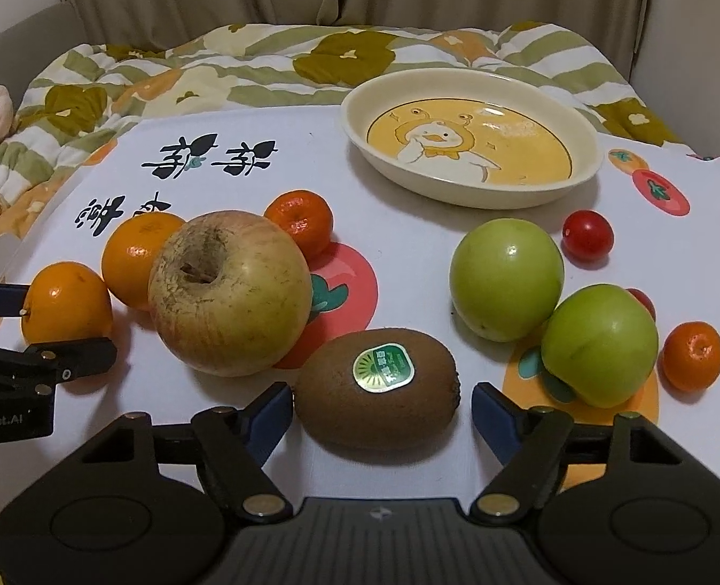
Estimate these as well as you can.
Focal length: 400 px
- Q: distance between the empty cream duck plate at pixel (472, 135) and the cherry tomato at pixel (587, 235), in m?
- ~0.136 m
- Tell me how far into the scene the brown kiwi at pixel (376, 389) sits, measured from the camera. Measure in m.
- ~0.122 m
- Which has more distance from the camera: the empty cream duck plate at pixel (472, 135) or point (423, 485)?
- The empty cream duck plate at pixel (472, 135)
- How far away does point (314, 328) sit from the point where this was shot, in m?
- ~0.195 m
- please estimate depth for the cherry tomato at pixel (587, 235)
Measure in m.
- ~0.200 m
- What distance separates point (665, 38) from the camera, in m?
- ~0.759 m
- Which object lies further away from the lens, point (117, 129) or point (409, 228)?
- Point (117, 129)
